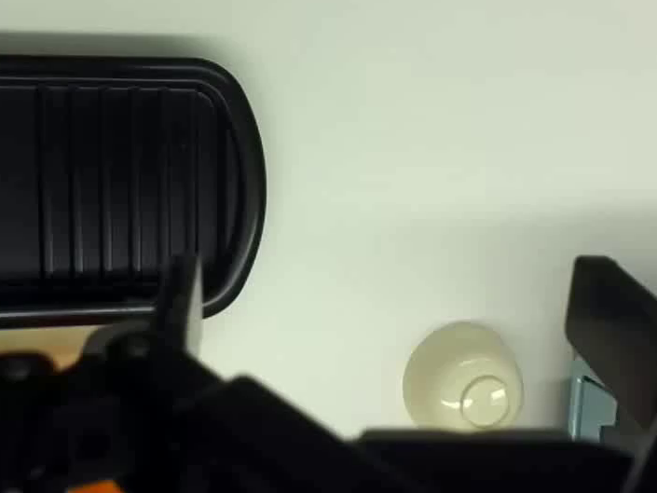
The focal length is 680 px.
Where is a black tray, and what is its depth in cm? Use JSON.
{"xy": [257, 180], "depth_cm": 40.3}
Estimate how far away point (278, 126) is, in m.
0.428
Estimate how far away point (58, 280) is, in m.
0.411
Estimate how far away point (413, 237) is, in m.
0.451
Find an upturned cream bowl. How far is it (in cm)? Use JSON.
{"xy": [460, 376], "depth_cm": 44.0}
